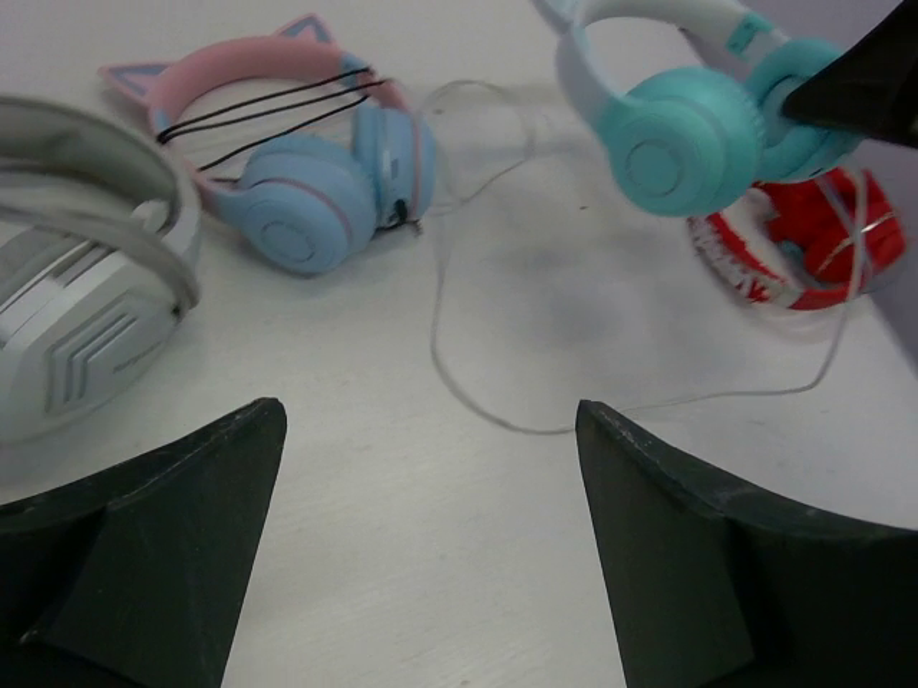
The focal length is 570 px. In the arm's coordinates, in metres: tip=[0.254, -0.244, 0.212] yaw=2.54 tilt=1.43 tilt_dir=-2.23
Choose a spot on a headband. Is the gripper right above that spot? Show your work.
Headband: pixel (725, 25)
Where the gripper would land: (314, 550)
Offset right in the image ≈ 0.224 m
Offset up in the image ≈ 0.349 m
Image right, in the arm's axes = (cos(yaw), sin(yaw)) = (cos(2.54), sin(2.54)) = (-0.824, 0.566)
Image up, in the arm's axes = (-sin(yaw), cos(yaw)) = (-0.566, -0.824)
Move = offset right · image right + offset up · image up = 0.224 · (-0.824, 0.566) + 0.349 · (-0.566, -0.824) = (-0.382, -0.161) m
New position = tip + move = (0.254, -0.244) + (-0.382, -0.161) = (-0.128, -0.405) m
Length of the move = √((-0.382)² + (-0.161)²) = 0.415 m
Lined up (within 0.02 m)? 0.415 ≥ 0.02, so no
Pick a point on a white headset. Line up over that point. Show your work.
White headset: pixel (96, 285)
Where the gripper would land: (314, 550)
Offset right in the image ≈ -0.118 m
Offset up in the image ≈ 0.082 m
Image right, in the arm's axes = (cos(yaw), sin(yaw)) = (cos(2.54), sin(2.54)) = (-0.824, 0.566)
Image up, in the arm's axes = (-sin(yaw), cos(yaw)) = (-0.566, -0.824)
Move = offset right · image right + offset up · image up = -0.118 · (-0.824, 0.566) + 0.082 · (-0.566, -0.824) = (0.051, -0.134) m
New position = tip + move = (0.254, -0.244) + (0.051, -0.134) = (0.305, -0.378) m
Length of the move = √(0.051² + (-0.134)²) = 0.143 m
Lined up before the move (within 0.02 m)? 0.143 ≥ 0.02, so no
